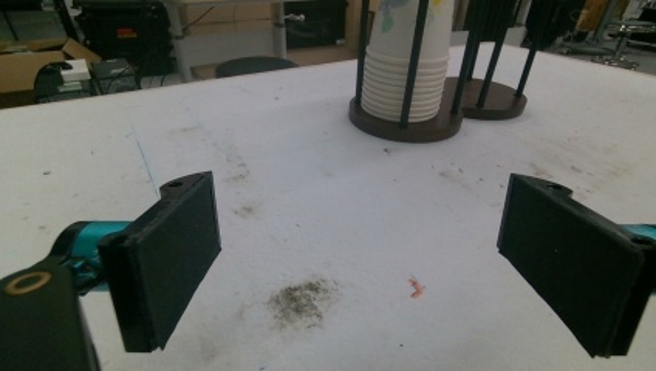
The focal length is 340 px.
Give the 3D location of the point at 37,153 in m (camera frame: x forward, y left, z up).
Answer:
(0.254, 0.222, 0.024)

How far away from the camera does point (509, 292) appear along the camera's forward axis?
159 millimetres

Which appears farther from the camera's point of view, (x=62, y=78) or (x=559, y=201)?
(x=62, y=78)

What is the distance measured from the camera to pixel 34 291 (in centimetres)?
5.7

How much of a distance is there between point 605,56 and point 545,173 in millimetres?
4008

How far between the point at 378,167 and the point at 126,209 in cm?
16.8

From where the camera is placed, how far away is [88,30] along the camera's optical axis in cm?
205.7

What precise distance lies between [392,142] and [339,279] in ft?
0.511

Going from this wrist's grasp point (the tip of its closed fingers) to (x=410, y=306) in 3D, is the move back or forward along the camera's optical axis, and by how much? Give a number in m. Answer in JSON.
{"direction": "forward", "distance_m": 0.037}

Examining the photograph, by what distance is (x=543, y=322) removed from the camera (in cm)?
14.6

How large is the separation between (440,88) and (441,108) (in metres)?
0.033

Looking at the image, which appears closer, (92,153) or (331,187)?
(331,187)

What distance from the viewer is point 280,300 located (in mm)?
151

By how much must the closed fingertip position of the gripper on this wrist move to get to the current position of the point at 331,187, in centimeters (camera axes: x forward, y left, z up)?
(11.2, 0.7, 0.6)

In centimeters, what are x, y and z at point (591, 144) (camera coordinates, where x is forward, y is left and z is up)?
(29.7, -23.5, 3.7)

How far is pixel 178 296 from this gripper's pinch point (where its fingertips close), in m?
0.060

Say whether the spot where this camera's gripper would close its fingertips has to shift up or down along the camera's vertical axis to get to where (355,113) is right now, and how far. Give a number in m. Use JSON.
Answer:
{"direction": "up", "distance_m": 0.073}

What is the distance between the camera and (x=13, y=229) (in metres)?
0.183

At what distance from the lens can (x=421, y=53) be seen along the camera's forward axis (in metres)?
0.264

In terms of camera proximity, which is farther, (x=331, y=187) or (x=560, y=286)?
(x=331, y=187)

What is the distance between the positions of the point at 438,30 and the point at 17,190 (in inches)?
12.33

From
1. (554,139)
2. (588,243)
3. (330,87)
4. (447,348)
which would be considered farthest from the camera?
(330,87)

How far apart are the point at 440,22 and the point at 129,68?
1.529 m

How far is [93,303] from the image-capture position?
0.458 ft

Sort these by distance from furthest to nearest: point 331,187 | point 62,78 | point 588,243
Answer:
point 62,78, point 331,187, point 588,243

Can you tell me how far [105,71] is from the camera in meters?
1.392

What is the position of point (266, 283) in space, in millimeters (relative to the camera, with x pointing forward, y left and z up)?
(158, 29, -46)
